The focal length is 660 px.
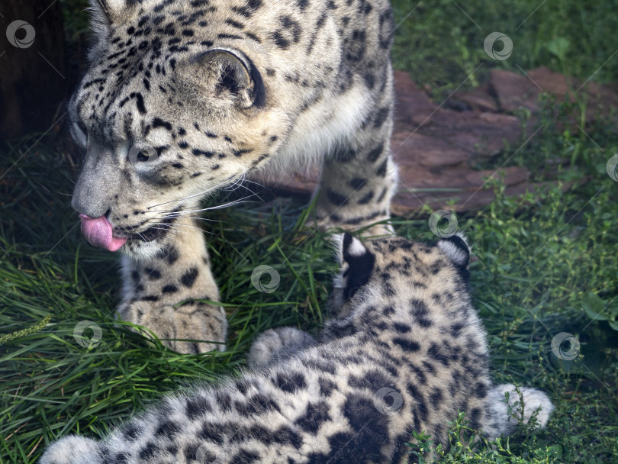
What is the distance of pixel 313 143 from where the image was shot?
12.7ft

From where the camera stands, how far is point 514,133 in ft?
18.8

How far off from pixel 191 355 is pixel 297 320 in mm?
658

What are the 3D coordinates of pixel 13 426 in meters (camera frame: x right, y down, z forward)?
(-1.40, 0.93, 3.15)

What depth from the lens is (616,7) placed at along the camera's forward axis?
740 centimetres

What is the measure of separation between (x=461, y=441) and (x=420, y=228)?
2.08 meters

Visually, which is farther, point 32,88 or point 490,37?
point 490,37

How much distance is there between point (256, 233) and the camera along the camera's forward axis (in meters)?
4.58

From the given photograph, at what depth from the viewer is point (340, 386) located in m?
2.62

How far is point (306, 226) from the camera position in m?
4.58

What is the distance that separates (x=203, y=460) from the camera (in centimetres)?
244

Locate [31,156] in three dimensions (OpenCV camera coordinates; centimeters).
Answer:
(-199, -54, 476)

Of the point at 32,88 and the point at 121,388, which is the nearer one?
the point at 121,388

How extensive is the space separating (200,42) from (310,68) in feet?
2.00

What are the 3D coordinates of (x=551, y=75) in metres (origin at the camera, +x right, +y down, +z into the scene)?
(2.39, -1.55, 6.56)

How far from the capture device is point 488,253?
4328 millimetres

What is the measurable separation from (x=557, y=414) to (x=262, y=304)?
1.72 metres

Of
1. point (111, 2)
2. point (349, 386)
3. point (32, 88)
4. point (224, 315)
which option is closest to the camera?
point (349, 386)

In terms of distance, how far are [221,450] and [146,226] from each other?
4.22 ft

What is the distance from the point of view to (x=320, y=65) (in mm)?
3439

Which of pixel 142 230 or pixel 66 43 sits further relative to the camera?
pixel 66 43

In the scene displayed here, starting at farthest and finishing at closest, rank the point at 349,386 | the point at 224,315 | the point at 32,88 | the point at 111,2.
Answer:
the point at 32,88, the point at 224,315, the point at 111,2, the point at 349,386

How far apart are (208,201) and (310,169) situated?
1.20m
